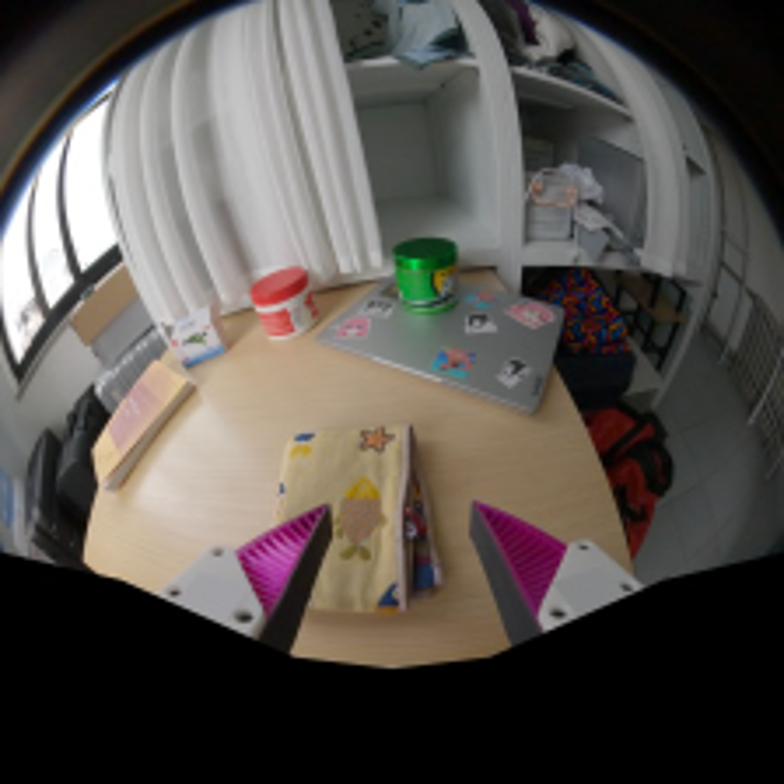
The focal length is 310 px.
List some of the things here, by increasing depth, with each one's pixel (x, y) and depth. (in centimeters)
1. yellow folded cloth: [383, 554]; 21.7 cm
2. silver laptop: [495, 344]; 36.0 cm
3. green canister: [425, 271]; 37.6 cm
4. white red-lidded container: [285, 306]; 42.3 cm
5. small white box: [197, 337]; 44.2 cm
6. colorful patterned fabric: [593, 323]; 65.6 cm
7. red bag: [631, 446]; 80.4 cm

